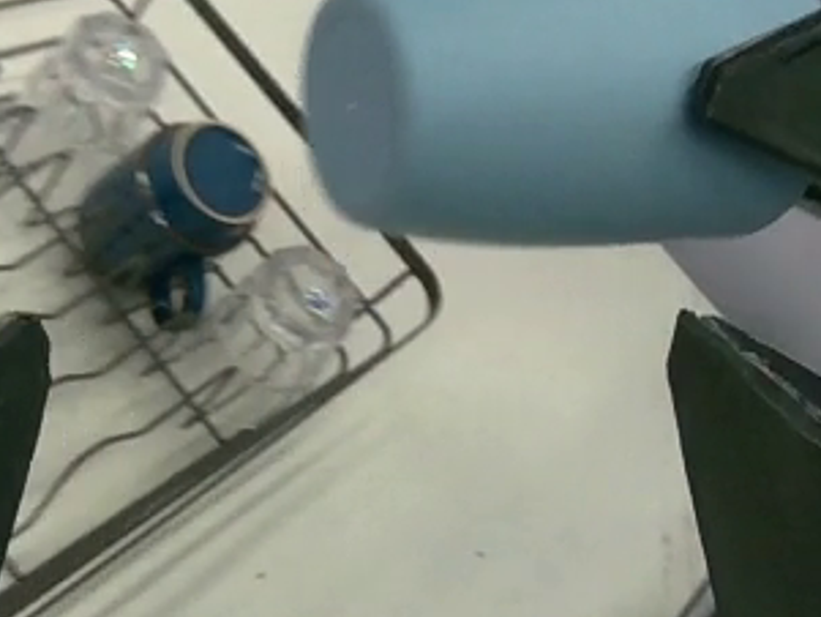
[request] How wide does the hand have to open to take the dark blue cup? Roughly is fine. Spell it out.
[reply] Seven centimetres.
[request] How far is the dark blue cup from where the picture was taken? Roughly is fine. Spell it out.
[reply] Forty-five centimetres.
